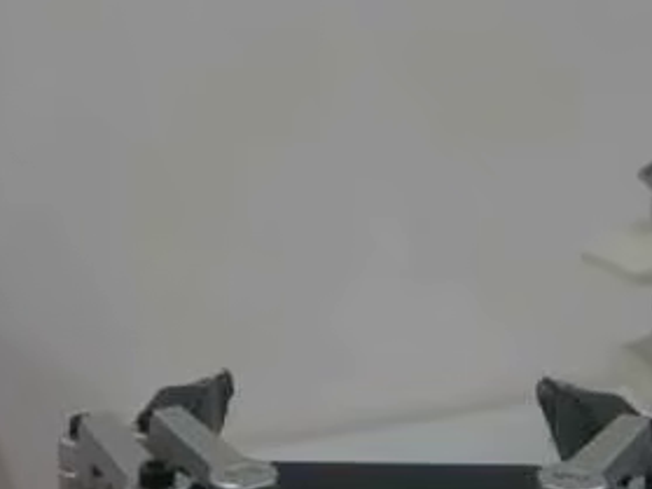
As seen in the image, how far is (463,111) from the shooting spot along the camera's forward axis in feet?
2.268

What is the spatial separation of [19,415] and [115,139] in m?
0.295

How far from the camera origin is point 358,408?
2.460 feet

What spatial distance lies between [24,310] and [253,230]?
242 mm

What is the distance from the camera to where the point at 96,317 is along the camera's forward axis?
2.502ft

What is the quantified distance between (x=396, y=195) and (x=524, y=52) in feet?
0.569

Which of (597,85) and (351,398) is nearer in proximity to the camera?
(597,85)

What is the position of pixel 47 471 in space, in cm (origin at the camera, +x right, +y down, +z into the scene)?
(-27.8, 22.6, 79.5)

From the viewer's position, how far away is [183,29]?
704mm

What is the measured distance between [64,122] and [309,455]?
384 millimetres

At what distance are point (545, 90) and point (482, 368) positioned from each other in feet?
0.874

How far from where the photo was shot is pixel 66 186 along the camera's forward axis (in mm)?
742

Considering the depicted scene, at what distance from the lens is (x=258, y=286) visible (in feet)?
2.432

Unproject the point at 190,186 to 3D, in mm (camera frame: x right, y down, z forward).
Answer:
(-127, -56, 730)

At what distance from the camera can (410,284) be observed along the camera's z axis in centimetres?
72.7

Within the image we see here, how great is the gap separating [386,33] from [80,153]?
30.9cm

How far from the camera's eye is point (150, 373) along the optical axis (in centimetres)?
76.7

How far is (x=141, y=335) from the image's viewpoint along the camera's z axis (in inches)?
29.98

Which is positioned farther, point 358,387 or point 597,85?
point 358,387

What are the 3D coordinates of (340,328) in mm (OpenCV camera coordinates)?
(14, 79, 741)
